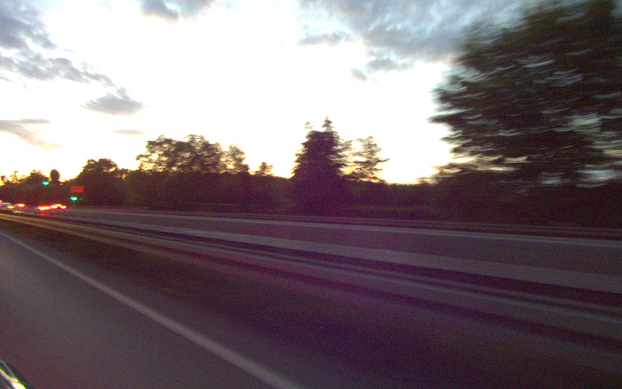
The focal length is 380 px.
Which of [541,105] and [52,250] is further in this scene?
[541,105]

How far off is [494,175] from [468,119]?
326 centimetres

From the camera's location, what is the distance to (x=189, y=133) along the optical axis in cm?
5819

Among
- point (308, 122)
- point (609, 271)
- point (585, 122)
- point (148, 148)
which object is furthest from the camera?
point (148, 148)

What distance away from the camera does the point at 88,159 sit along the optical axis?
7994 centimetres

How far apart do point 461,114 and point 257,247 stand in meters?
13.6

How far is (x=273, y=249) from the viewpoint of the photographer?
12.1 metres

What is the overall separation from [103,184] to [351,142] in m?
57.9

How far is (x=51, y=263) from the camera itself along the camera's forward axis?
9.11 metres

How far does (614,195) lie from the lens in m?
16.6

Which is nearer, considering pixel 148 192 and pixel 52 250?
pixel 52 250

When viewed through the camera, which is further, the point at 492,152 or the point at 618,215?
the point at 492,152

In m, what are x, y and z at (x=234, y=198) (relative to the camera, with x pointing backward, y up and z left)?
(-55.23, -0.50, 11.24)

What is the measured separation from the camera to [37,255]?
10.1 meters

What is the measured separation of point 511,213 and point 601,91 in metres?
6.62

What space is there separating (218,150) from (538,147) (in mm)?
48598

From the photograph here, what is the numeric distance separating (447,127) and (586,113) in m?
7.73

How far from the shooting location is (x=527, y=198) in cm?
1921

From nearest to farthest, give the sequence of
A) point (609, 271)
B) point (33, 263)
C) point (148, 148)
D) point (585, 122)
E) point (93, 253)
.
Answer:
point (609, 271), point (33, 263), point (93, 253), point (585, 122), point (148, 148)

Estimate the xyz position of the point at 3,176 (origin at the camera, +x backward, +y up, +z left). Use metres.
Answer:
(-62.92, 2.97, 50.83)

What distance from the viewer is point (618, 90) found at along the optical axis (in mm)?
15775

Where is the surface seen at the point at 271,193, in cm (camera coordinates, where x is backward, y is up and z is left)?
(-5662, 18, 597)

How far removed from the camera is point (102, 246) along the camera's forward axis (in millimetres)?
10920
